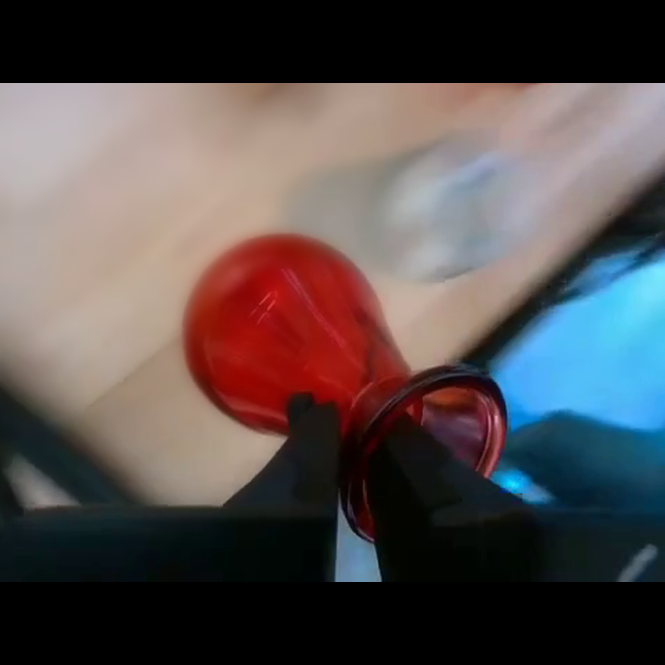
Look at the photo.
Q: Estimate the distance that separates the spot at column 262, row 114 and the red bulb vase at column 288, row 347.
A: About 16.8 cm.
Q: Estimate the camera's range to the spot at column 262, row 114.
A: 23.9 cm from the camera.
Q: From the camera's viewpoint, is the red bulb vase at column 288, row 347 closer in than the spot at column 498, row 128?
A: yes
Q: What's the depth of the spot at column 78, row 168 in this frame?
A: Roughly 20.9 cm from the viewpoint.
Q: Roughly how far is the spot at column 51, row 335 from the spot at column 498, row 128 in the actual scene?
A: Around 29.9 cm, point to point.
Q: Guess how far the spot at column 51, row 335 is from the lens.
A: Its depth is about 22.1 cm.
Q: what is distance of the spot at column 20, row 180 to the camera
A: Depth: 20.1 cm.
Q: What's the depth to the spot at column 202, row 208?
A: 23.8 cm or so.
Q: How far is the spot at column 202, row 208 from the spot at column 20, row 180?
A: I get 8.5 cm.
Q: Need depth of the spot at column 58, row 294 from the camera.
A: 21.8 cm.
